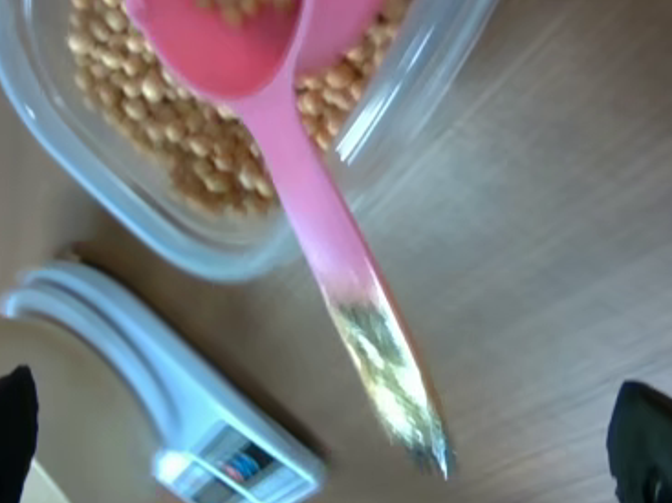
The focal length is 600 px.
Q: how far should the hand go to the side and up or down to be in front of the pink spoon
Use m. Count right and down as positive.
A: (-0.023, -0.038)
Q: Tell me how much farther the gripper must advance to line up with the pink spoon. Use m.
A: 0.075
